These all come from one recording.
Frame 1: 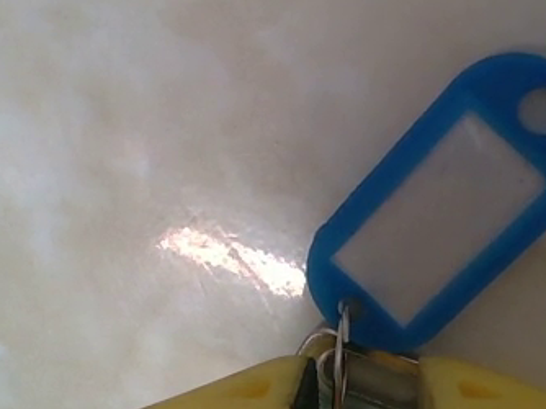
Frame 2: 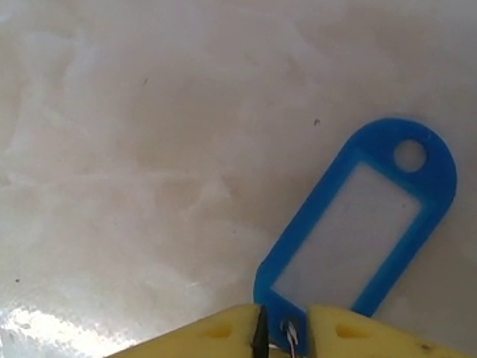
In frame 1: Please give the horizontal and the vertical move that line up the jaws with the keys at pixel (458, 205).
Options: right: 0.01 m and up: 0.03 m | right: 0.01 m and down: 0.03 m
right: 0.01 m and up: 0.03 m
